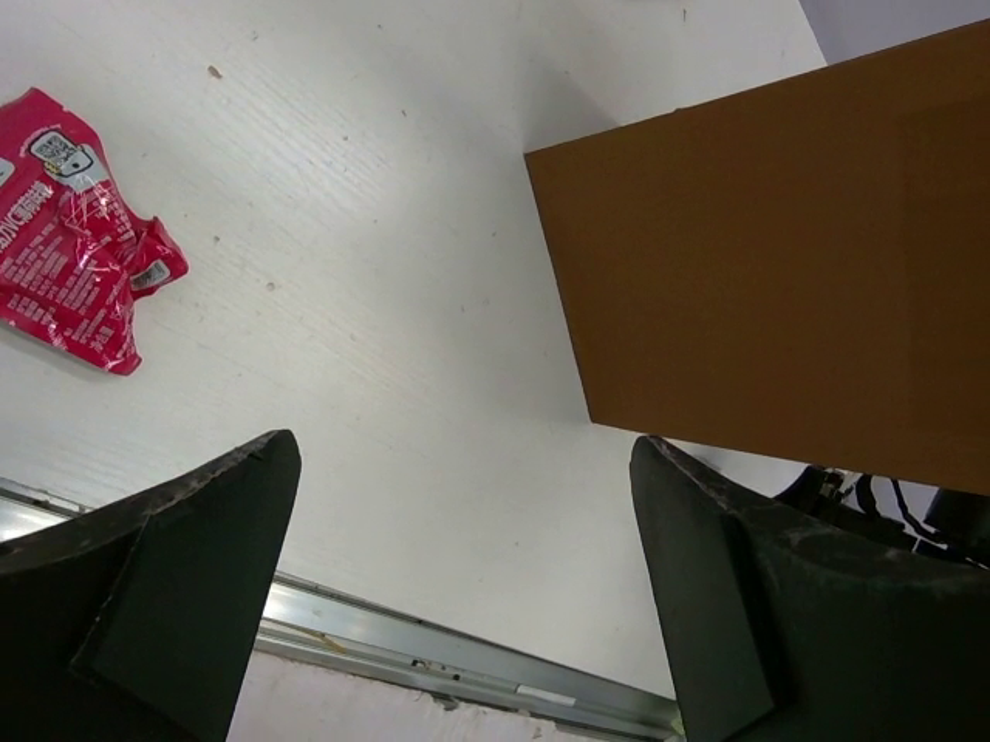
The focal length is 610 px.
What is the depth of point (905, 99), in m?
0.257
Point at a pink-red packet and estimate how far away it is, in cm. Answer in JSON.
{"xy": [81, 255], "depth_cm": 24.4}
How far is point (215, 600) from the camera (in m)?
0.106
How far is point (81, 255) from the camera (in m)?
0.244
